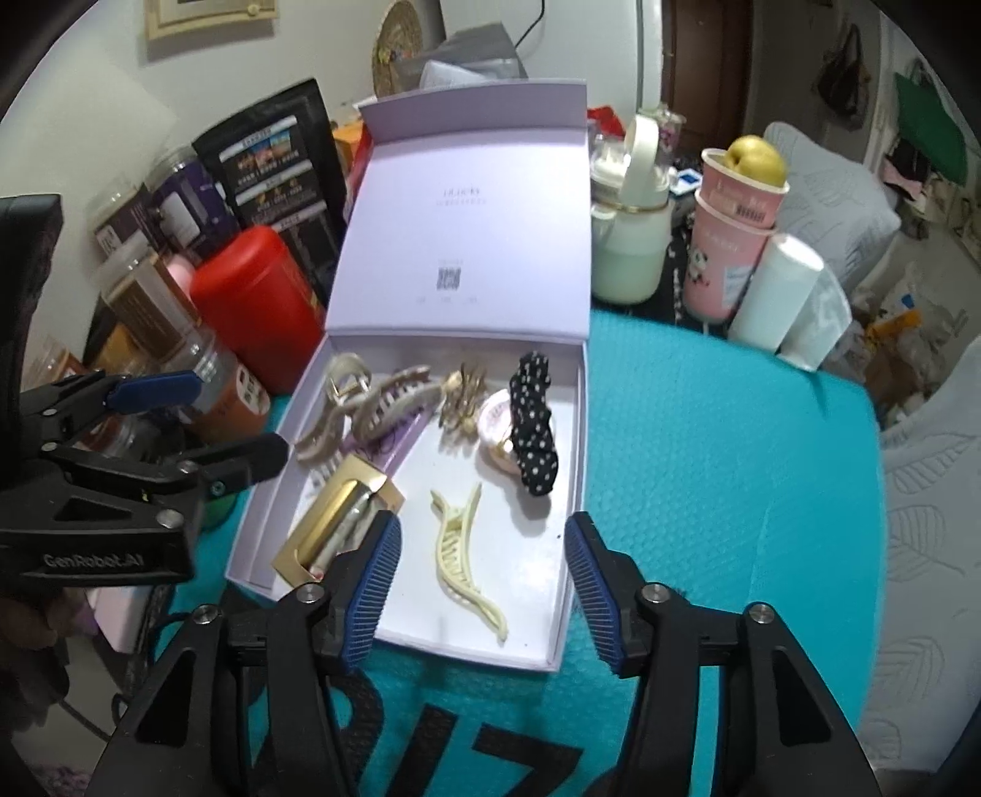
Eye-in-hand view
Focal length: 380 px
Which side of the white paper roll @ (x=788, y=270), left or right in the camera view, faces away from the black dotted scrunchie @ (x=533, y=441)?
Answer: Right
If the photo is cropped starting at the upper edge, would the black dotted scrunchie @ (x=533, y=441) be removed before the white paper roll @ (x=788, y=270)?
Answer: No
Which side edge of the image does the black dotted scrunchie @ (x=533, y=441) manage to be nearer to than the white paper roll @ (x=788, y=270), right or left?
Answer: Left
